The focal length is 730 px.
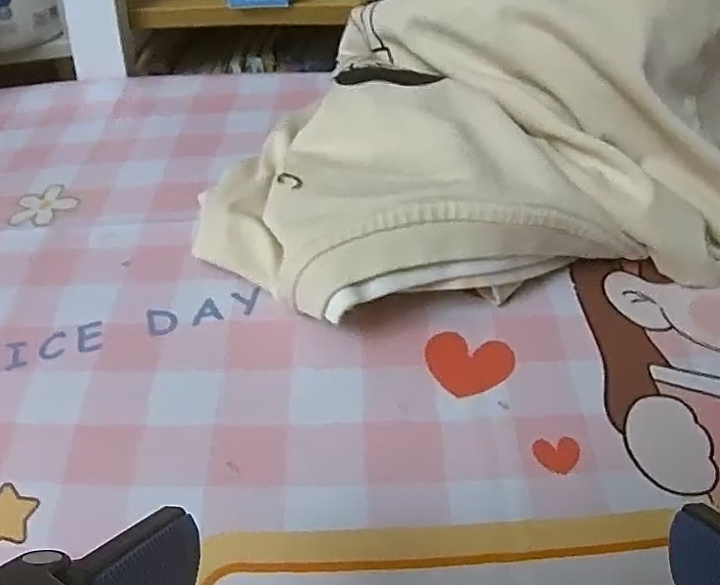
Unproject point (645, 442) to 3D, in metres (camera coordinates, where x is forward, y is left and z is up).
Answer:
(0.240, -0.100, -0.053)

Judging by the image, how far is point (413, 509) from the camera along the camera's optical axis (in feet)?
0.731

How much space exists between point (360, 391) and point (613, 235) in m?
0.109

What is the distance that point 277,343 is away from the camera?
27.9cm

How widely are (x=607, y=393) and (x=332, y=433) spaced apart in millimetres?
101

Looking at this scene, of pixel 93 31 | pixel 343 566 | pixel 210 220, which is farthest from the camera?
pixel 93 31

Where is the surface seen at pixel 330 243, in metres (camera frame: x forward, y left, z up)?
(0.244, 0.010, 0.016)

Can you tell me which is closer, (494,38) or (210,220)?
(494,38)

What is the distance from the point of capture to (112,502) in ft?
0.740

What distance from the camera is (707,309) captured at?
290mm

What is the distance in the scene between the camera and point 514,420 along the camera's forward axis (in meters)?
0.249

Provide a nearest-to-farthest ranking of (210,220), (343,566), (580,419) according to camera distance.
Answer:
(343,566), (580,419), (210,220)

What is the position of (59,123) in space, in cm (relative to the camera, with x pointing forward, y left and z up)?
(42.7, 19.2, 10.7)

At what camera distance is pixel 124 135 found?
406 millimetres

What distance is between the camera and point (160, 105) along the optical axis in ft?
1.407

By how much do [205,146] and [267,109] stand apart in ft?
0.159

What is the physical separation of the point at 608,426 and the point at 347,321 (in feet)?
0.353

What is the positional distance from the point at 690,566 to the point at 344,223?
0.543ft

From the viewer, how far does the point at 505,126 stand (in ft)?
0.834

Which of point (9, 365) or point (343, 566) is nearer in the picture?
point (343, 566)

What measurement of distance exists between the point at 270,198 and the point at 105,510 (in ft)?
0.412

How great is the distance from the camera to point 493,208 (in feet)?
0.789

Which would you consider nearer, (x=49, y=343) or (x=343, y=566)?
(x=343, y=566)
